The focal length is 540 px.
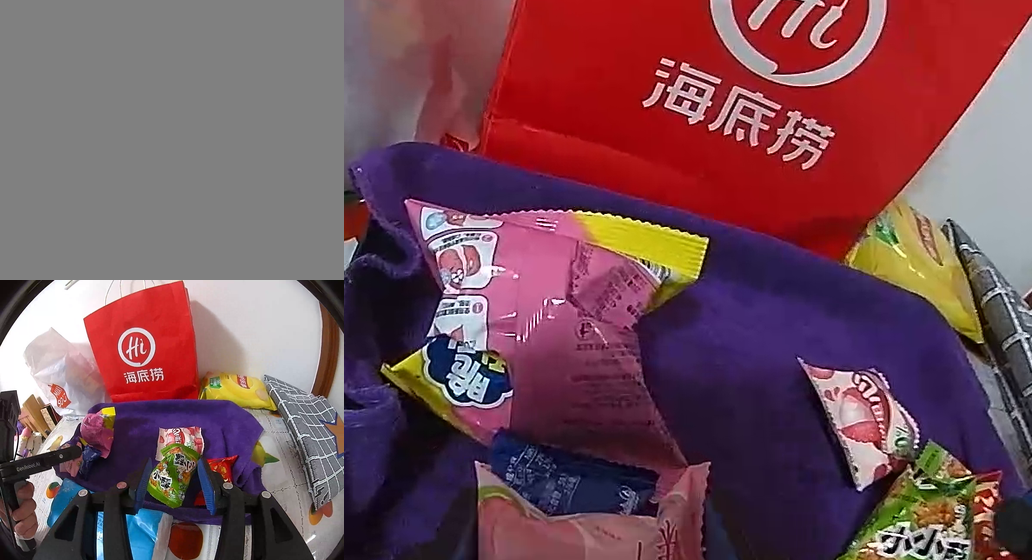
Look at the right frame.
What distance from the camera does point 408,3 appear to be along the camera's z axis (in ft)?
0.610

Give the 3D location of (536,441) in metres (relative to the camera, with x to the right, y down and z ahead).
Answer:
(-0.044, 0.047, 0.147)

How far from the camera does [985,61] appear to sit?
23.5cm

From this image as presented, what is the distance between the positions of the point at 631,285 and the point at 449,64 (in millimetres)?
180

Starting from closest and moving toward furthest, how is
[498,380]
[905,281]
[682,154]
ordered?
[498,380]
[682,154]
[905,281]

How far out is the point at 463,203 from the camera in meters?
0.214

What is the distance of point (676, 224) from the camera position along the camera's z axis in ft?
0.846

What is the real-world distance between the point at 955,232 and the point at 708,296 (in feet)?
1.123

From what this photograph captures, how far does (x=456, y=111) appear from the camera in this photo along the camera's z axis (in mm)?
270

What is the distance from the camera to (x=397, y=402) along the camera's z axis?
0.119 meters

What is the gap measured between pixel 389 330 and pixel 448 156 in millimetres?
96

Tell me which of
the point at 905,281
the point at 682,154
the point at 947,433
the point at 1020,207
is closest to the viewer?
the point at 682,154

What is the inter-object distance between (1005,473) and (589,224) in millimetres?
256

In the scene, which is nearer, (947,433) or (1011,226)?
(947,433)

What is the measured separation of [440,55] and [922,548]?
312 mm

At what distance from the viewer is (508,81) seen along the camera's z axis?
0.216 m

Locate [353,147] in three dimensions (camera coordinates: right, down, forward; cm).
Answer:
(-14.1, -6.4, 19.5)

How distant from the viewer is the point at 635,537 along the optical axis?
4.51 inches

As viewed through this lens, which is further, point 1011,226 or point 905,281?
point 1011,226

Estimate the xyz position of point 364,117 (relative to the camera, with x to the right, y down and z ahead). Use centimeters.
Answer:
(-13.2, -7.5, 19.1)

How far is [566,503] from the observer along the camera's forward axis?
0.135 meters

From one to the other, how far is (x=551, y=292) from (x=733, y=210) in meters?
0.161

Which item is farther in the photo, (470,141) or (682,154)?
(470,141)
